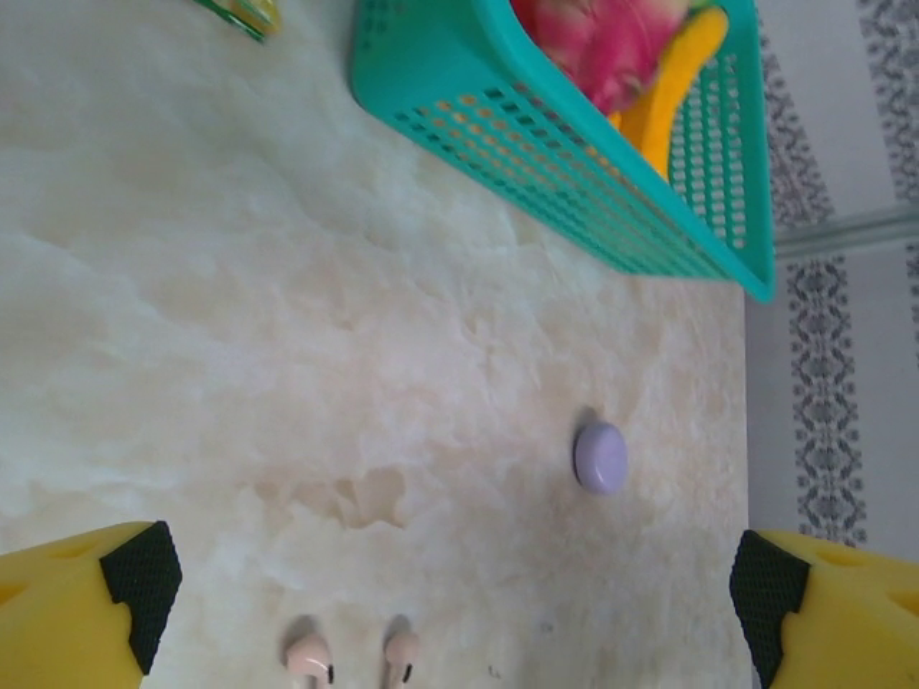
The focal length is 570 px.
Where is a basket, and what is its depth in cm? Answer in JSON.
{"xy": [575, 160], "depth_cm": 25.5}
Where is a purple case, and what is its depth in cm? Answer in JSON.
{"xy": [602, 457], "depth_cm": 37.0}
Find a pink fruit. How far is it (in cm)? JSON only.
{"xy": [603, 35], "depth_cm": 27.3}
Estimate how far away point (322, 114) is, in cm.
24.8
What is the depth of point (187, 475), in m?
0.190
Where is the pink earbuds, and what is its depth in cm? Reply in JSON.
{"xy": [305, 659], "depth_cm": 20.7}
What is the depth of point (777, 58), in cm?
51.3
